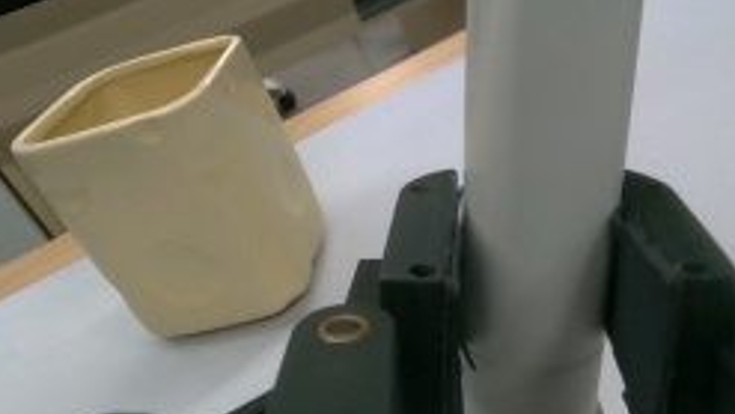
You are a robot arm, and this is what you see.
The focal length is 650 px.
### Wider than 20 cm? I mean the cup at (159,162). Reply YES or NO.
NO

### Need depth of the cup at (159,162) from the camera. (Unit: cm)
23.7 cm

